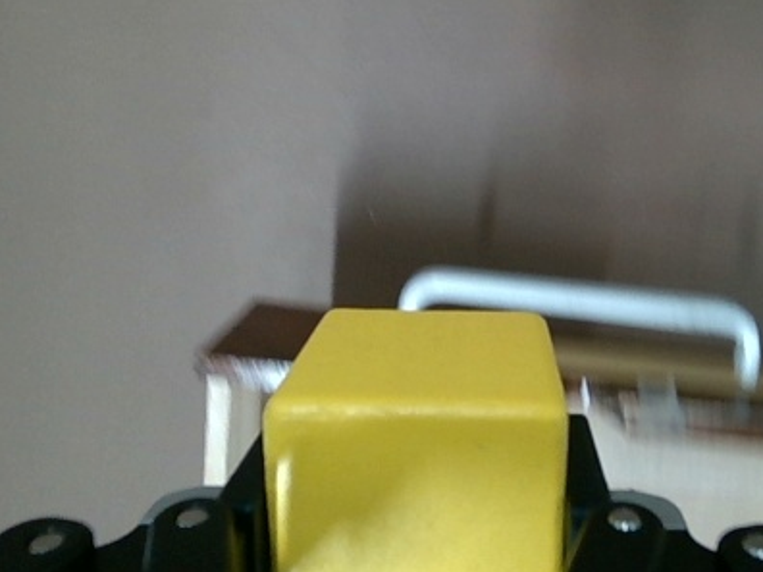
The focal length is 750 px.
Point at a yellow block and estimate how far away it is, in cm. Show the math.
Pixel: (415, 426)
Endpoints: (266, 476), (563, 476)
Apparent size = 563 − 266 = 297 px
True size ≈ 4.9 cm
Distance from the camera = focal length × true size / apparent size = 750 × 4.9 / 297 = 12.4 cm
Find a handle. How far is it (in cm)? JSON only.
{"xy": [582, 301], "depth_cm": 33.2}
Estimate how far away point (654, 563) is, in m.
0.105
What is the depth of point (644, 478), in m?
0.403
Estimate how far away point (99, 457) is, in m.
0.530
